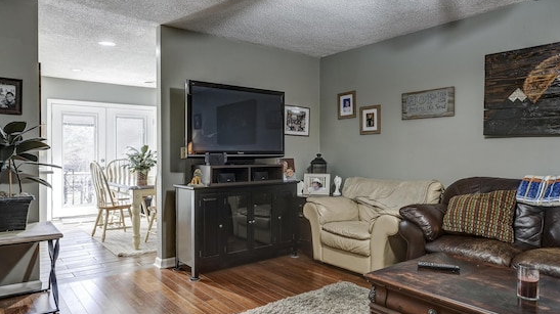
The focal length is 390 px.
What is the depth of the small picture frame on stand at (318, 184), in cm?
473.8
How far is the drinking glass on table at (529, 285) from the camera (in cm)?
169.8
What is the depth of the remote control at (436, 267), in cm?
213.7
